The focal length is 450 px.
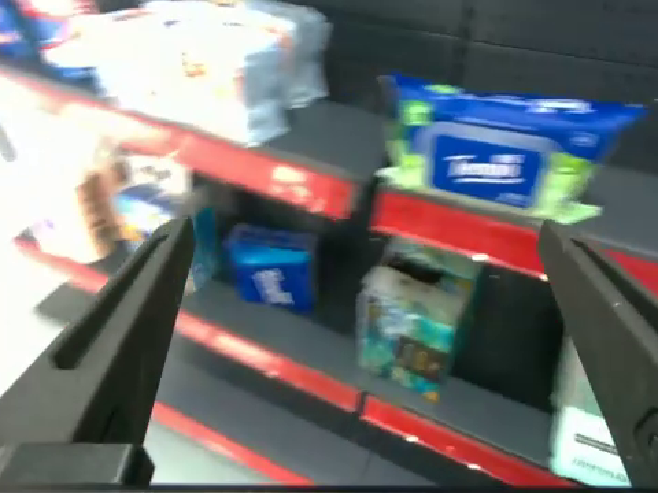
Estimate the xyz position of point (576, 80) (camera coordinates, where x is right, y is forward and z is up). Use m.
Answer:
(0.327, 0.595, 0.220)

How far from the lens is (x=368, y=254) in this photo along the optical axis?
38.26 inches

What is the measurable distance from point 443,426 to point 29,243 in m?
1.060

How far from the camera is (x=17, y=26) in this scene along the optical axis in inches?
28.36

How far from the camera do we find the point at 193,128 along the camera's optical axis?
0.550m

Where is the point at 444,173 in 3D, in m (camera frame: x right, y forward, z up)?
(0.107, 0.417, 0.067)

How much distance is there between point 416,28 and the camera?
65.8 cm

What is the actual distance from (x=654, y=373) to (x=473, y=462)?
684mm

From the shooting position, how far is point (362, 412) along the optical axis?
0.745m

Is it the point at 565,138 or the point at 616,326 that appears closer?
the point at 616,326

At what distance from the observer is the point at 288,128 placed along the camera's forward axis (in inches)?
21.73

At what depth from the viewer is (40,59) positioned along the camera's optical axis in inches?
29.37

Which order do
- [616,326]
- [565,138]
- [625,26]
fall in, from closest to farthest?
[616,326] < [565,138] < [625,26]

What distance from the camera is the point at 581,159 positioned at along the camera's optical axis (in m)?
0.360

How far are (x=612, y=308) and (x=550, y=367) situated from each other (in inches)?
30.37

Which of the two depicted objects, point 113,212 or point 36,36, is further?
point 113,212

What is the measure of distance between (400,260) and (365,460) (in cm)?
62.1

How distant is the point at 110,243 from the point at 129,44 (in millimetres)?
664

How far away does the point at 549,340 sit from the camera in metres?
0.804

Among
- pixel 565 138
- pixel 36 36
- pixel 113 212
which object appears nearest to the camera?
pixel 565 138

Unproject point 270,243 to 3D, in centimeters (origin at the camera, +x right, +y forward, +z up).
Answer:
(-10.3, 80.9, 0.6)

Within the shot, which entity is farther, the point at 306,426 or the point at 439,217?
the point at 306,426

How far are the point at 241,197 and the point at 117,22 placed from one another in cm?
55.4
